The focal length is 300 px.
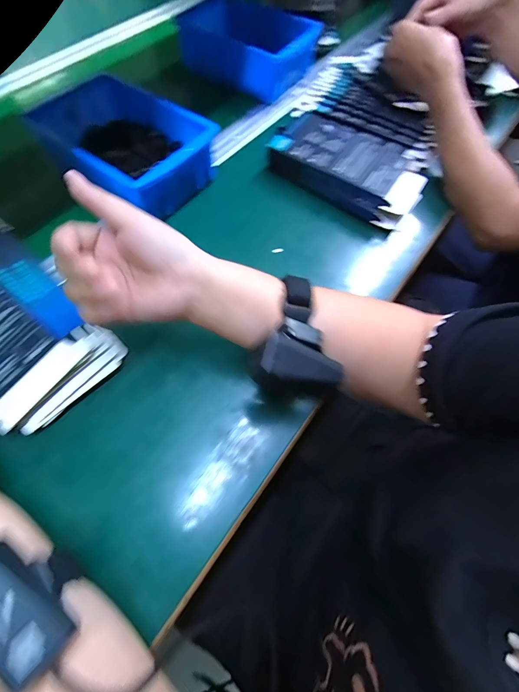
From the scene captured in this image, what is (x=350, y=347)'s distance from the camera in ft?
0.785

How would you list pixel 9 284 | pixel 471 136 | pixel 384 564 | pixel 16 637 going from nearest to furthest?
pixel 16 637
pixel 384 564
pixel 9 284
pixel 471 136

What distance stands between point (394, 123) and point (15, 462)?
61.8 centimetres

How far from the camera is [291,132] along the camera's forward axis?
1.338 feet

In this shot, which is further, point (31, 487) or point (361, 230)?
point (361, 230)

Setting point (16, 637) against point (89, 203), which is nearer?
point (16, 637)

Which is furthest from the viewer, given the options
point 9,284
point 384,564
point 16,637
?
point 9,284

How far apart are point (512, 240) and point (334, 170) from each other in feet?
0.792

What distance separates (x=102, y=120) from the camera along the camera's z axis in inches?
16.30

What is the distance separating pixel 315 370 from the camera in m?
0.212

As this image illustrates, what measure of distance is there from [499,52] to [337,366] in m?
0.670

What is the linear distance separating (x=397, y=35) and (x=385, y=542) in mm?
599

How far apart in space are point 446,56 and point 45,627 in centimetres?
65.3

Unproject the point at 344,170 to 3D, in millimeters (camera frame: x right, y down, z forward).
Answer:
(106, -220, 380)

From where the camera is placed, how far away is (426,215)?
43.2 cm

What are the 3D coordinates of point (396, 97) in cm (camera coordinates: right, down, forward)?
(20.2, -36.6, 44.7)

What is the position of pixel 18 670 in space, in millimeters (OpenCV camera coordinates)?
(-111, 150, 141)

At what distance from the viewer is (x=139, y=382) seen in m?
0.294

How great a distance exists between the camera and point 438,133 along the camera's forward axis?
0.416 meters

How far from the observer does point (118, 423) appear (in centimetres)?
28.1

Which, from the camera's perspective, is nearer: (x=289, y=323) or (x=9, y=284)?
(x=289, y=323)

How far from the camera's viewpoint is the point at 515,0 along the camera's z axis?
425 millimetres

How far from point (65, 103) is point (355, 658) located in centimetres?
60.5
